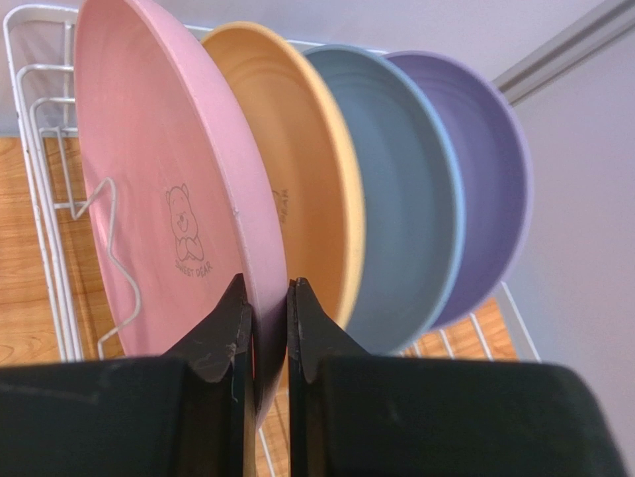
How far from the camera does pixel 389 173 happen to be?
0.836ft

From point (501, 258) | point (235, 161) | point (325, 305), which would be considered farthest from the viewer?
point (501, 258)

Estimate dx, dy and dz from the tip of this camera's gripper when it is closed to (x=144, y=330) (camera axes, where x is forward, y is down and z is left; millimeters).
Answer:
(72, 33, 77)

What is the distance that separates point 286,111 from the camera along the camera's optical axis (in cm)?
18.9

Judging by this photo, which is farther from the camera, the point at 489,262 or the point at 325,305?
the point at 489,262

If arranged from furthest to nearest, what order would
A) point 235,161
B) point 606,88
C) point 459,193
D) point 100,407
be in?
point 606,88
point 459,193
point 235,161
point 100,407

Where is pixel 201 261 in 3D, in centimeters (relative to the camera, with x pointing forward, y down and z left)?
(17.4, 1.0, 4.9)

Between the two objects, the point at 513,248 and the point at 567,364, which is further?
the point at 567,364

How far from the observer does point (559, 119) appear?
47.5 cm

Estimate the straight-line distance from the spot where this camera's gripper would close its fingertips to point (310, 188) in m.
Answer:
0.05

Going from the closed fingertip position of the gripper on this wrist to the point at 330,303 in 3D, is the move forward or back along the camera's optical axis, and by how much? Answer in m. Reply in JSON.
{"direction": "forward", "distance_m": 0.019}

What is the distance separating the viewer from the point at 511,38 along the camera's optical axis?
0.43m

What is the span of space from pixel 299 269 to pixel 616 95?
413mm

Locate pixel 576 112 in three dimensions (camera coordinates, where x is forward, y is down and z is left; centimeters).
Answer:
(46.3, -12.9, -26.3)

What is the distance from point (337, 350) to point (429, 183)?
15.9 cm

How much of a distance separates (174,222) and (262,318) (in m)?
0.09

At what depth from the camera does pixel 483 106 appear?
0.27m

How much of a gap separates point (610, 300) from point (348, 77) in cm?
37.7

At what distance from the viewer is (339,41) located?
13.38 inches

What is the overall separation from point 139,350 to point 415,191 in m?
0.17

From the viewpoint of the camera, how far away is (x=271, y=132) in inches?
7.88

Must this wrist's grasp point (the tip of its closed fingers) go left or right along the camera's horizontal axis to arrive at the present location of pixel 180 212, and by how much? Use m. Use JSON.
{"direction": "left", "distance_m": 0.042}

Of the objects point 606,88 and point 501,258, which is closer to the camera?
point 501,258

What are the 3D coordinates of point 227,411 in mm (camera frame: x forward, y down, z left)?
(67, 27, 14)

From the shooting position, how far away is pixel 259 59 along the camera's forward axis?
19.4 cm

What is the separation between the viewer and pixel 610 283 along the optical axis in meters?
0.46

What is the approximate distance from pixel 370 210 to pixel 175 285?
0.12 metres
